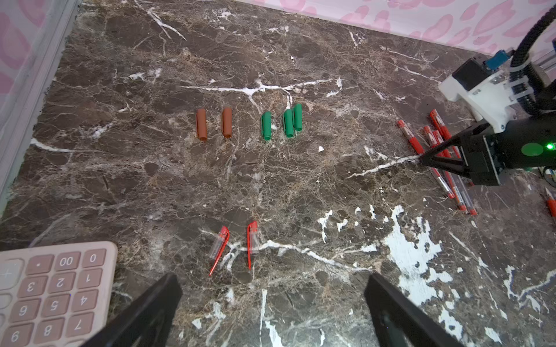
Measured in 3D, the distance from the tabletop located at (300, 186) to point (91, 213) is 0.251m.
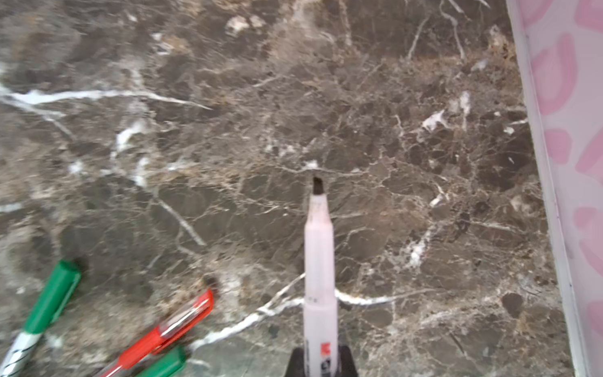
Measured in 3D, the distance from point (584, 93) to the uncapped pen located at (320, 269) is 0.276m.
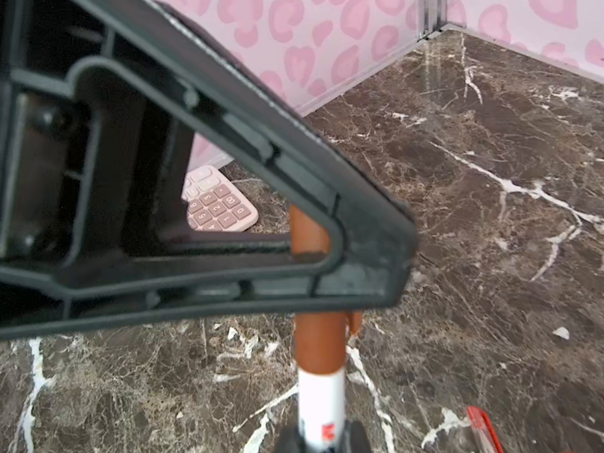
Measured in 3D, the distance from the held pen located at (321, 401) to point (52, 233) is 0.061m.
